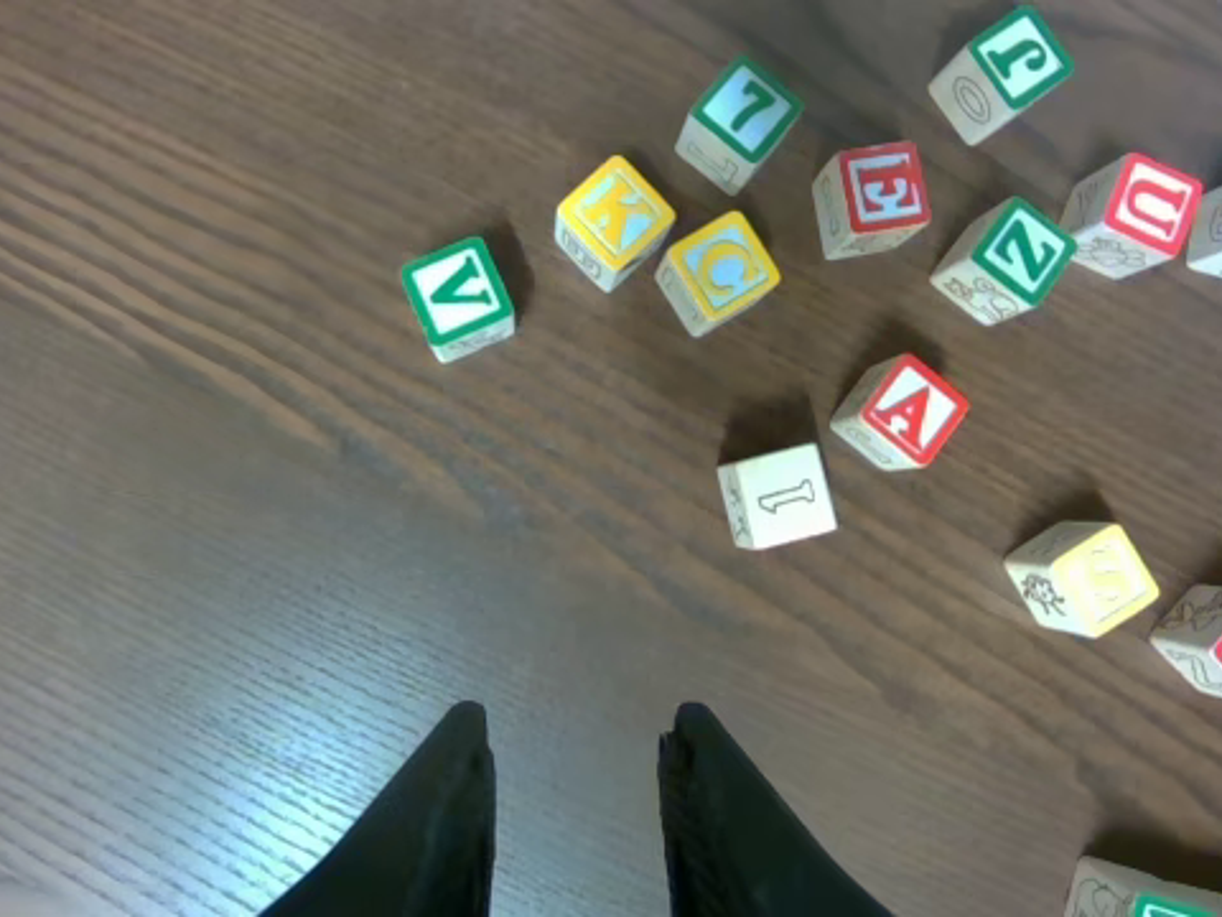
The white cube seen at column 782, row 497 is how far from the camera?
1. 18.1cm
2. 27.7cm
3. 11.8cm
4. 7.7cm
2.

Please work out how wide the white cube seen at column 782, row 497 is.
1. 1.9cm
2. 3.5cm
2.

